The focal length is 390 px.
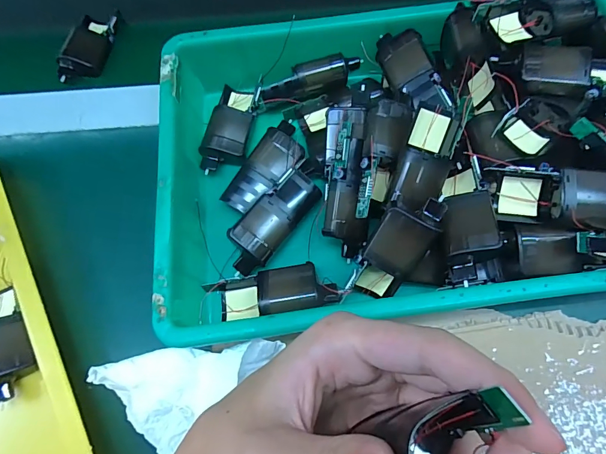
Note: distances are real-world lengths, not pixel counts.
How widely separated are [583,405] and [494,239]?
0.434 ft

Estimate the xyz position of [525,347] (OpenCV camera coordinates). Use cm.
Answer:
(15.9, 8.6, 26.5)

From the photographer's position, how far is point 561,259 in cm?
24.1

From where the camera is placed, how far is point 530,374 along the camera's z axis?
0.26 metres

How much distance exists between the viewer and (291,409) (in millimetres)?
151

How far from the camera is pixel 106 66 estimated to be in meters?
0.43

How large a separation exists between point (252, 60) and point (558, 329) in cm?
32.1

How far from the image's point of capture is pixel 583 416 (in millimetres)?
245

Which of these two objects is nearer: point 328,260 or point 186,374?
point 186,374

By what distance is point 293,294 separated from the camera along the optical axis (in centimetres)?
27.2

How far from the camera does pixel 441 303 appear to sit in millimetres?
227

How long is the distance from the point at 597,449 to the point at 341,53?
34.4 centimetres

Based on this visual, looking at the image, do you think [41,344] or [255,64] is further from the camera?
[255,64]

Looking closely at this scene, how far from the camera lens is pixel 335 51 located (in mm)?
329

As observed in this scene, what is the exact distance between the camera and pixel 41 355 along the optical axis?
272mm

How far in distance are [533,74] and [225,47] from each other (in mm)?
235

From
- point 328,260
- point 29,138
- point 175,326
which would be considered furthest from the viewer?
point 29,138

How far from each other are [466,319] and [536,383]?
60 millimetres

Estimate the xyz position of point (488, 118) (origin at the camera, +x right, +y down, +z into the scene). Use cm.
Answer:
(13.2, -7.7, 26.6)

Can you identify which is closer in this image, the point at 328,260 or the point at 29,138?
the point at 328,260

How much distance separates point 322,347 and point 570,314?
0.737ft

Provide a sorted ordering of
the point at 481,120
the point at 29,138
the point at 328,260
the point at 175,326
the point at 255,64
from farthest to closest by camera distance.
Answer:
the point at 29,138 > the point at 255,64 > the point at 328,260 > the point at 481,120 > the point at 175,326

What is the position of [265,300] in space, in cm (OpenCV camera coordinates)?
(-2.5, 5.2, 27.0)
